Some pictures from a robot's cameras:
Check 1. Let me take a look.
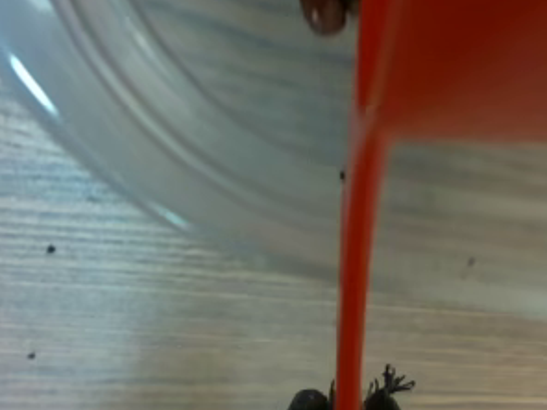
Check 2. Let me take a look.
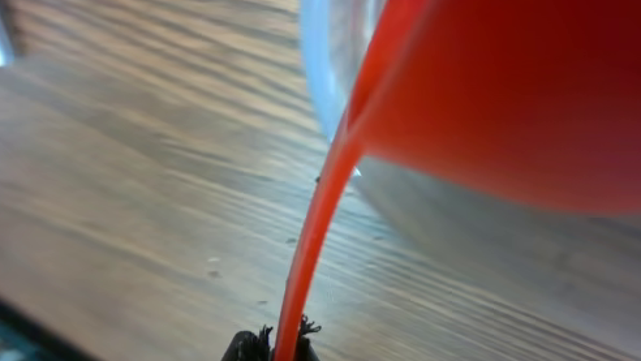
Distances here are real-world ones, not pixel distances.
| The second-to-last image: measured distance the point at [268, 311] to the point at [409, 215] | 2.3 inches. |
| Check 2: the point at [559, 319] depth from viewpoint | 6.3 inches. |
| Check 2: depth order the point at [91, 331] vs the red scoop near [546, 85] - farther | The point at [91, 331]. |
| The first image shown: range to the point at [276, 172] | 5.9 inches. |
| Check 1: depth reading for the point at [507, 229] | 6.1 inches. |
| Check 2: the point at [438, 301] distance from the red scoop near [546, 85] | 3.7 inches. |
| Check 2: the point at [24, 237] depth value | 12.3 inches. |
